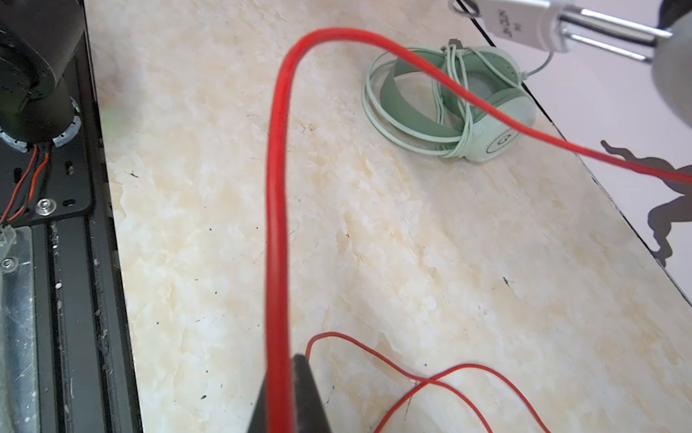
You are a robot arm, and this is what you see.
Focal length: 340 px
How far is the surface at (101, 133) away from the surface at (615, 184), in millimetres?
773 millimetres
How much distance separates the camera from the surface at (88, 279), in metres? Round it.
0.26 metres
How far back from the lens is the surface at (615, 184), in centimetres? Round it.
65 centimetres
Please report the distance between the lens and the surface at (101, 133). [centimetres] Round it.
32 centimetres
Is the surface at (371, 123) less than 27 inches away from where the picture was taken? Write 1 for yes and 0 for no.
1
